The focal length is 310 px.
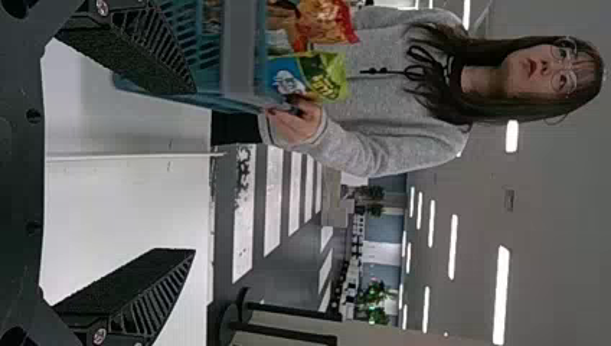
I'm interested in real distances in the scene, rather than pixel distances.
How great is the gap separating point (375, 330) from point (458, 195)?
3.96 meters

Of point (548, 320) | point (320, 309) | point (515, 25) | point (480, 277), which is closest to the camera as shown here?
point (548, 320)

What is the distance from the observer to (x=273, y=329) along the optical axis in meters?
2.37

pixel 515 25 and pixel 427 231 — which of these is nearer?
pixel 515 25

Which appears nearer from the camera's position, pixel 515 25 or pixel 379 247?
pixel 515 25

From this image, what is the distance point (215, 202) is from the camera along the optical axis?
7.320 ft

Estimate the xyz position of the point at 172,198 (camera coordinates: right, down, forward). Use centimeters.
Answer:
(-24.3, 4.9, 56.9)

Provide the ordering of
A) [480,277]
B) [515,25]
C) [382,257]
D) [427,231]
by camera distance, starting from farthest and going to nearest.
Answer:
[382,257]
[427,231]
[480,277]
[515,25]

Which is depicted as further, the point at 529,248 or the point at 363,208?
the point at 363,208

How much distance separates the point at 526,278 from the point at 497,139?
186.1cm

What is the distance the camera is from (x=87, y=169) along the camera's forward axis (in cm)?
39.7

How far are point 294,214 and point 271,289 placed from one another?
1.20 m

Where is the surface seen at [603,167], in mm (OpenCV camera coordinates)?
(2128, -26, 2218)

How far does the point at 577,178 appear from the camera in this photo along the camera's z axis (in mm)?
2496

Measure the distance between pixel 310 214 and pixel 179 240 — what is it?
16.586ft

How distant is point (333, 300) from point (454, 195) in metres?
5.05

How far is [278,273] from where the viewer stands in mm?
3869

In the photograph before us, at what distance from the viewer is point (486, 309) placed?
4.20 meters

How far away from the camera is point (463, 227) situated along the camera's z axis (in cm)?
552.9

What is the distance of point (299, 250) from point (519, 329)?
9.422ft

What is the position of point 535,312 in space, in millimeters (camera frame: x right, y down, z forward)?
(2219, 1361, 2990)

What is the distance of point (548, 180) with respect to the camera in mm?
2896

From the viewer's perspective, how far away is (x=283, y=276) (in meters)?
4.07
